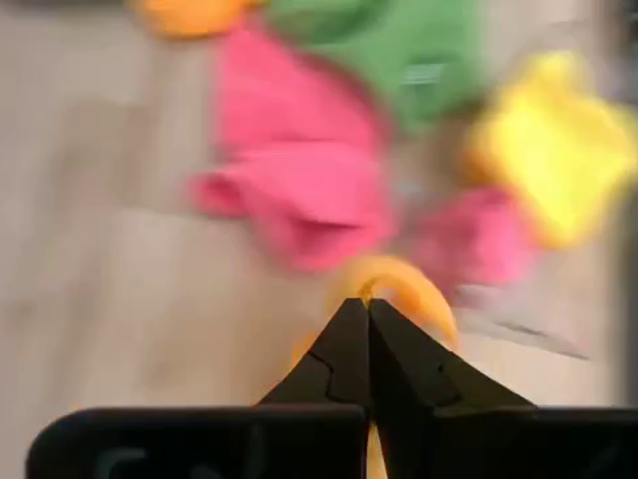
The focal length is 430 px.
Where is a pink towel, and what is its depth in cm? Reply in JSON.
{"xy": [301, 180], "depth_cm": 33.0}
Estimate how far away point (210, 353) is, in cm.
32.3
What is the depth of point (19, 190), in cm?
29.2
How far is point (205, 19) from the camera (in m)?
0.336
